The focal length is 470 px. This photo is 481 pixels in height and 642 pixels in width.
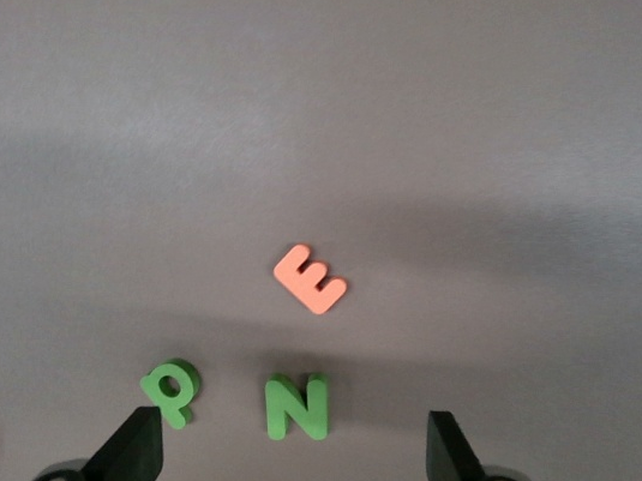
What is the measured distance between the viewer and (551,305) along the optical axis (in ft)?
0.715

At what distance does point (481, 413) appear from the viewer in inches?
8.91

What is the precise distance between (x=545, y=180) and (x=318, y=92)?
11.1cm

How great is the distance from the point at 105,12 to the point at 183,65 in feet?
0.140

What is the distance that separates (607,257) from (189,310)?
0.660 ft

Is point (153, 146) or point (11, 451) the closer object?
point (153, 146)

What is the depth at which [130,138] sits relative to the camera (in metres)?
0.221

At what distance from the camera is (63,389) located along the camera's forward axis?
0.239m

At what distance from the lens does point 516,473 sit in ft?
0.751

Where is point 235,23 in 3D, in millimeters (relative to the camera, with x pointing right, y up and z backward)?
(-38, 97, -212)

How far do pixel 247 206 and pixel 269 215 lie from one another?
11 millimetres

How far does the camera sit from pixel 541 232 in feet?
0.703

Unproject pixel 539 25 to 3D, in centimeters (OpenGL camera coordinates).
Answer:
(9.5, 9.4, -20.4)

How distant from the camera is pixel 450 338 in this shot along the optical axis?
0.223 m

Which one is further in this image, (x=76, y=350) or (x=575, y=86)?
(x=76, y=350)

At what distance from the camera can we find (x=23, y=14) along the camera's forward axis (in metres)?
0.218

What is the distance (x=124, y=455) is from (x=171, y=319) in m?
0.112

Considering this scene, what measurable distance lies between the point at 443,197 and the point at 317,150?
0.062 meters

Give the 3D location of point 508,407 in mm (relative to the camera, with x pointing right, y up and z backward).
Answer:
(93, -83, -225)

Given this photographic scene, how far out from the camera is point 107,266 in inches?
9.05
